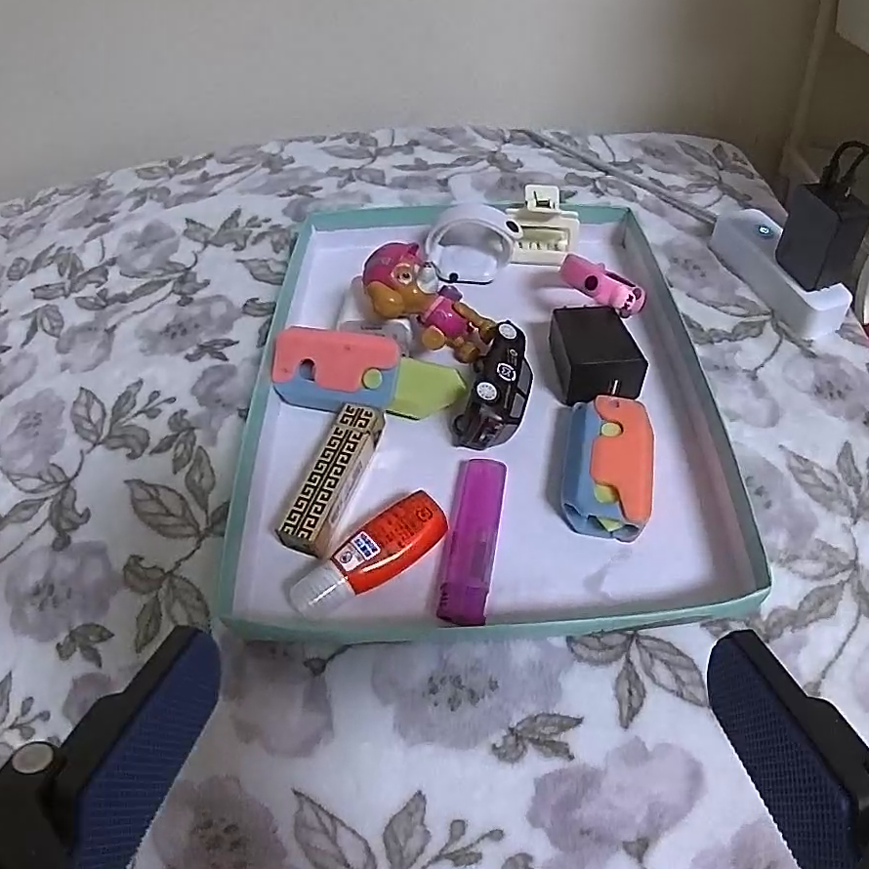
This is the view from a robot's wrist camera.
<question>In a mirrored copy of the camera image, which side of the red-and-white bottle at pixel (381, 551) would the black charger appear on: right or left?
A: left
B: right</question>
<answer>A</answer>
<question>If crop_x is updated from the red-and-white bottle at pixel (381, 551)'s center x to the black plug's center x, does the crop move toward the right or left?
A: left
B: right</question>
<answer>B</answer>
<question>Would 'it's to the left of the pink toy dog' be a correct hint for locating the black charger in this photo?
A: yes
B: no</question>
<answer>B</answer>
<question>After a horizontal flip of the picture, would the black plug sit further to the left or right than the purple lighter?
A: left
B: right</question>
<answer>A</answer>
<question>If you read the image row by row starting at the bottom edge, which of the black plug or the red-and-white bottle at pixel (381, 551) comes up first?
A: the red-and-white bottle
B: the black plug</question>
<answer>A</answer>
